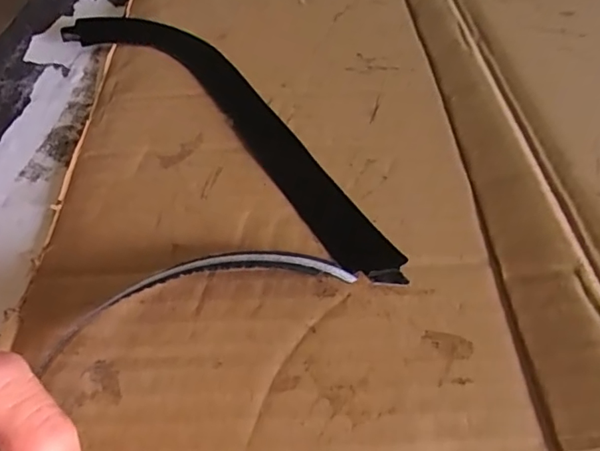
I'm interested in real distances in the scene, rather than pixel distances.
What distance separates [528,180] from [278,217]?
95mm

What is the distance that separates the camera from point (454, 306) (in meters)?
0.161

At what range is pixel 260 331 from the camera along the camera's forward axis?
6.12 inches

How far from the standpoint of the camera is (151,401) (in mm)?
141

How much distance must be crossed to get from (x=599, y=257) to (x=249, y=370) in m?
0.122

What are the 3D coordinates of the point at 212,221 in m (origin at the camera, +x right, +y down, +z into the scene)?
(-0.032, -0.001, 0.185)

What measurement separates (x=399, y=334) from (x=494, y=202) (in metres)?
0.069

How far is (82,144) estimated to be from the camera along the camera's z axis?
21.7 centimetres

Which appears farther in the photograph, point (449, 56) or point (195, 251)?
point (449, 56)

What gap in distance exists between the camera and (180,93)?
0.238 meters

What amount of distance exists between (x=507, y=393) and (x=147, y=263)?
0.388ft

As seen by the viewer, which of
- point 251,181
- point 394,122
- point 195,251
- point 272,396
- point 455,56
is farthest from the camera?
point 455,56

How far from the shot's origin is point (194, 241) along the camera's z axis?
0.178 meters

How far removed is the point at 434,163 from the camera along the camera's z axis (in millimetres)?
205

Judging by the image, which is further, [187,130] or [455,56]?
[455,56]

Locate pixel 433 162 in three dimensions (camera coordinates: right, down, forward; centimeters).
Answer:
(5.3, -2.5, 20.5)

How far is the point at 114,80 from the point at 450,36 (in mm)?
169

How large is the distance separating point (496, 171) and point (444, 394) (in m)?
0.096

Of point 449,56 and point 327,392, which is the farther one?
point 449,56

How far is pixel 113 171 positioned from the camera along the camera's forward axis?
0.668ft

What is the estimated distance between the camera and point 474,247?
178 millimetres

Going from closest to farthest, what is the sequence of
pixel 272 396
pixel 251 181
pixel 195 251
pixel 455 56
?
1. pixel 272 396
2. pixel 195 251
3. pixel 251 181
4. pixel 455 56

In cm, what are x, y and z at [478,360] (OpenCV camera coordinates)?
(5.2, 3.9, 14.9)
